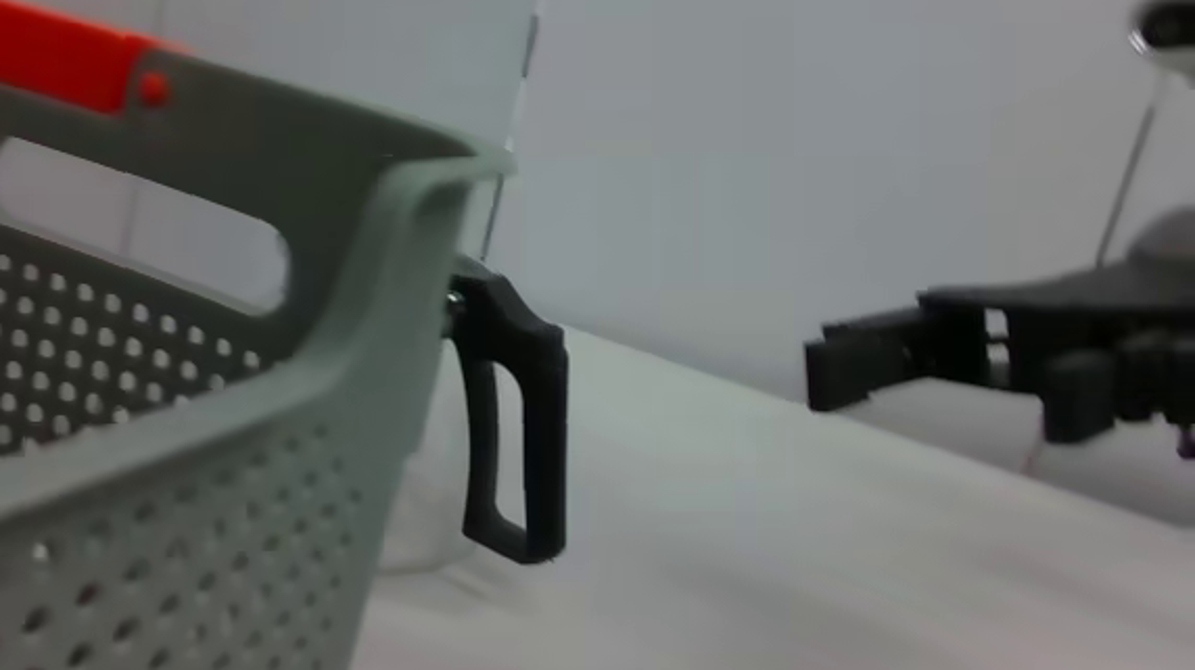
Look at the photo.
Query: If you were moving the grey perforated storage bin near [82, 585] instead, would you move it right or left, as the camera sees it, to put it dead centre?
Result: right
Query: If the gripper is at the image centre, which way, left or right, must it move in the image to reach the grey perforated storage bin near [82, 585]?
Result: left
